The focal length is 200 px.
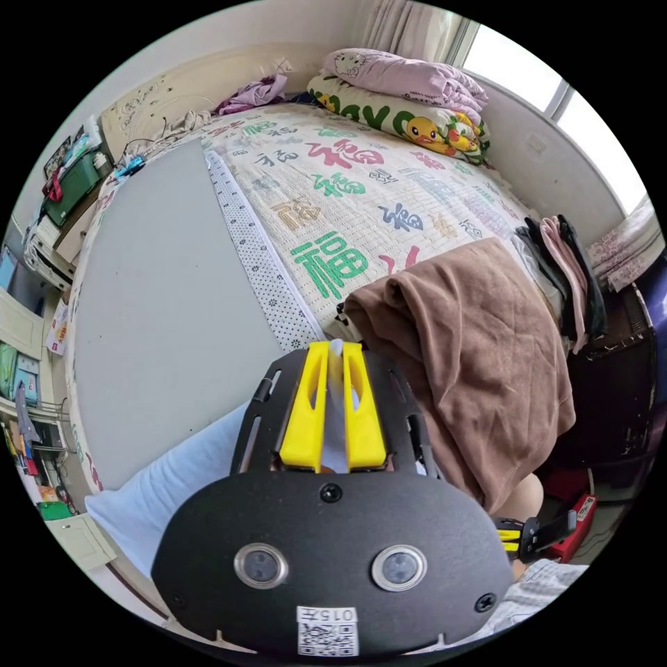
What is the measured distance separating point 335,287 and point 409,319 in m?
0.112

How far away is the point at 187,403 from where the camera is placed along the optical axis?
174 millimetres

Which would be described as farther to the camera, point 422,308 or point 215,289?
point 215,289

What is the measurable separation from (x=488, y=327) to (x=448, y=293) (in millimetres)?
78

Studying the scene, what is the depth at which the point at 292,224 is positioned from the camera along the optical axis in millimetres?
269

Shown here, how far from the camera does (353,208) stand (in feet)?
0.962

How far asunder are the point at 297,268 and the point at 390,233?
0.541 feet

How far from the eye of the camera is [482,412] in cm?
17.0

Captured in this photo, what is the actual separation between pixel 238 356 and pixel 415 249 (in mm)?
294

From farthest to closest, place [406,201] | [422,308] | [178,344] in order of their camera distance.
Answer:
[406,201] → [178,344] → [422,308]

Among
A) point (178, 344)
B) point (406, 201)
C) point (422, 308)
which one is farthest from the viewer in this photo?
point (406, 201)

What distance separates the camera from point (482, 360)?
7.11 inches

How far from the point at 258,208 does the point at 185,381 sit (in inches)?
11.42

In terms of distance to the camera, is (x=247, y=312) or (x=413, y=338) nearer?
(x=413, y=338)

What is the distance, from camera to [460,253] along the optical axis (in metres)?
0.184

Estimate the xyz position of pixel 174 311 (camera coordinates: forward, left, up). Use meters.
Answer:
(0.203, 0.214, 0.037)

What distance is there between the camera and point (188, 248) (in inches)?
9.30

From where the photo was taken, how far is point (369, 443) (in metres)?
0.065

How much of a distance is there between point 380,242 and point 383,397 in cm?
26.3

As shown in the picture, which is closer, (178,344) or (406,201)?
(178,344)

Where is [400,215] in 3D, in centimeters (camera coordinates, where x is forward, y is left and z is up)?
(30.2, -11.6, 22.4)

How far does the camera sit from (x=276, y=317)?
221 mm

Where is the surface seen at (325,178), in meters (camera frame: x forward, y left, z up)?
(0.318, 0.023, 0.327)
